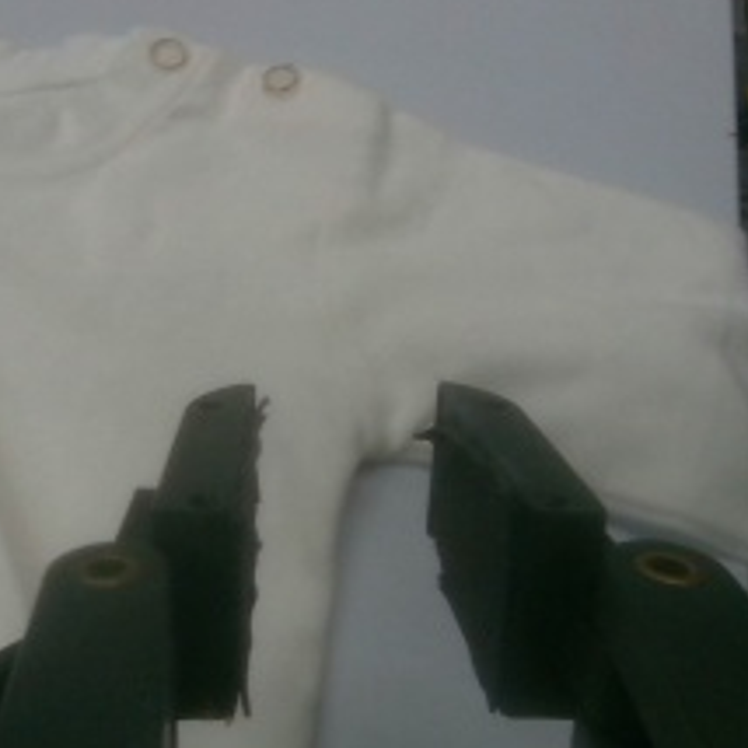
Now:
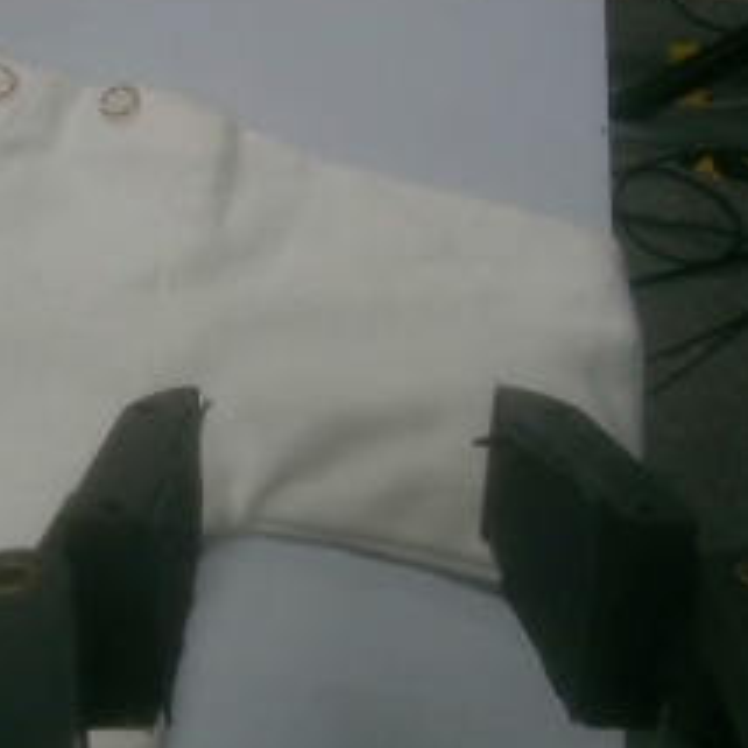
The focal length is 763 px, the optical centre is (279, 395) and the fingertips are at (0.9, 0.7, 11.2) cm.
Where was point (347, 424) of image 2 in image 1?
[494, 372]
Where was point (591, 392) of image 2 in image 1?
[723, 362]
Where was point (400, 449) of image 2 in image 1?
[544, 396]
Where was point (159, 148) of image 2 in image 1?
[316, 122]
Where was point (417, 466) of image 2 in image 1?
[562, 412]
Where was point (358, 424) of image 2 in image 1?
[504, 373]
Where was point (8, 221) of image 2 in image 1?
[178, 178]
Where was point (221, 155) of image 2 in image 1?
[375, 132]
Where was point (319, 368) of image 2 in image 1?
[467, 323]
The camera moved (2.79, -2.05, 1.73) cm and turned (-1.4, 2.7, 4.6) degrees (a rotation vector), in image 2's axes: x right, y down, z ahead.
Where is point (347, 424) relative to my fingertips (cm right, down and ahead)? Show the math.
In image 1: (494, 372)
Lens distortion: small
Without the rotation = (494, 372) rotated by (1.4, -2.7, -4.6) degrees = (453, 338)
Disparity in x = 453 - 347 = 106 px
Pixels from centre = 453 - 279 = 174 px
Depth = (focal length · move right - pixels from centre · move ahead) / disparity = (763 · 2.79 - 174 · 1.73) / 106 = (2128.77 - 301.02) / 106 = 1827.75 / 106 = 17.2 cm
Right of the camera = (x - centre x) · depth / focal length = (347 - 279) · 17.2 / 763 = 1.5 cm
Down from the camera = (y - centre y) · depth / focal length = (424 - 395) · 17.2 / 763 = 0.7 cm
From the fingertips = (right, down, depth) - fingertips = (1.5, 0.7, 17.2) - (0.9, 0.7, 11.2) = (0.6, 0.0, 6.0) cm
Between the fingers? no
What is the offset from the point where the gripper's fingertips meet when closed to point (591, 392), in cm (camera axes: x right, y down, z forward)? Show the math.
In image 1: (723, 362)
Lens distortion: small
Without the rotation = (723, 362) rotated by (1.4, -2.7, -4.6) degrees = (672, 311)
Disparity in x = 672 - 591 = 81 px
Pixels from centre = 672 - 279 = 393 px
Depth = (focal length · move right - pixels from centre · move ahead) / disparity = (763 · 2.79 - 393 · 1.73) / 81 = (2128.77 - 679.89) / 81 = 1448.88 / 81 = 17.9 cm
Right of the camera = (x - centre x) · depth / focal length = (591 - 279) · 17.9 / 763 = 7.3 cm
Down from the camera = (y - centre y) · depth / focal length = (392 - 395) · 17.9 / 763 = -0.1 cm
From the fingertips = (right, down, depth) - fingertips = (7.3, -0.1, 17.9) - (0.9, 0.7, 11.2) = (6.4, -0.8, 6.7) cm
Between the fingers? no
